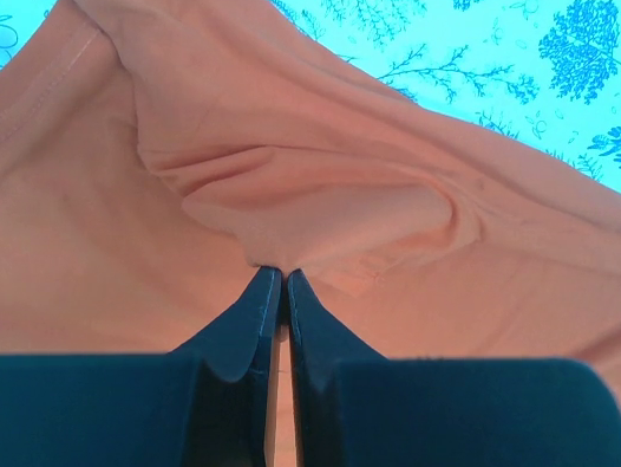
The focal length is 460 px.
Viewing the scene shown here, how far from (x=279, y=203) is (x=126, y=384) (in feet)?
0.75

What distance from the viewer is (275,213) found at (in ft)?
0.84

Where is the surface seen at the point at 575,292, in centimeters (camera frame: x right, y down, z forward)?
(18.4, 4.1, 33.0)

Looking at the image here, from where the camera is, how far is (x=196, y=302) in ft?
0.88

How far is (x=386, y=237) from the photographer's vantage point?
0.853 feet

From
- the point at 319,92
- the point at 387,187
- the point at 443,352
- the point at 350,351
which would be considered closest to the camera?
the point at 350,351

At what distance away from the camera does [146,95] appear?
0.735 ft

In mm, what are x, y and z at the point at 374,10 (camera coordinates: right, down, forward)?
(36, -123, 254)

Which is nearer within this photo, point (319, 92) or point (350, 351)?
point (350, 351)

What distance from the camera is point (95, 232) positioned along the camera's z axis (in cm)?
24.7

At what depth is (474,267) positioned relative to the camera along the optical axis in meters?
0.31

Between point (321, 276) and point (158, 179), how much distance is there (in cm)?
10.7

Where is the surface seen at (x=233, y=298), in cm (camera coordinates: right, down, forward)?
(-4.6, 3.8, 27.4)

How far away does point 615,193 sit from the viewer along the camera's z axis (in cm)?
30.8

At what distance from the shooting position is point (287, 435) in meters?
0.29

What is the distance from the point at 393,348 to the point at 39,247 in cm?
22.1

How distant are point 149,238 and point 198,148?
58mm

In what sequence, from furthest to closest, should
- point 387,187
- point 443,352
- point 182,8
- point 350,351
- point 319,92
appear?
point 443,352 > point 387,187 > point 319,92 > point 182,8 > point 350,351

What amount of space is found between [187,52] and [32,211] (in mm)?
118

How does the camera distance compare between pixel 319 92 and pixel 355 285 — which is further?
pixel 355 285

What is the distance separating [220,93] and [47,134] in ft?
0.30

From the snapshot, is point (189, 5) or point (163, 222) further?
point (163, 222)

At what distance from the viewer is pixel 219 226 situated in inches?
10.13
